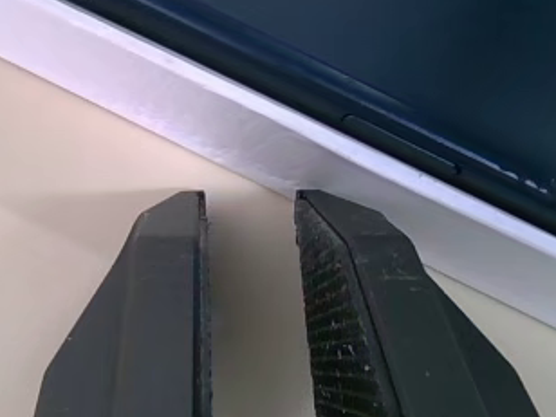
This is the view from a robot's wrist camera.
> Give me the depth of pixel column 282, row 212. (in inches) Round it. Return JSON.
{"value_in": 4}
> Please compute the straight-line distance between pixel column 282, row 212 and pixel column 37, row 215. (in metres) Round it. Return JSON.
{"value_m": 0.04}
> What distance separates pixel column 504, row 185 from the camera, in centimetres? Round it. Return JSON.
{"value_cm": 9}
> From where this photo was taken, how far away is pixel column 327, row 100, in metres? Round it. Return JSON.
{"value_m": 0.09}
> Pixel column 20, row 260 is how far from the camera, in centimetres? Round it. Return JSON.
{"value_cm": 9}
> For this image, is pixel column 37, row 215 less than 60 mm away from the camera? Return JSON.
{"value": false}
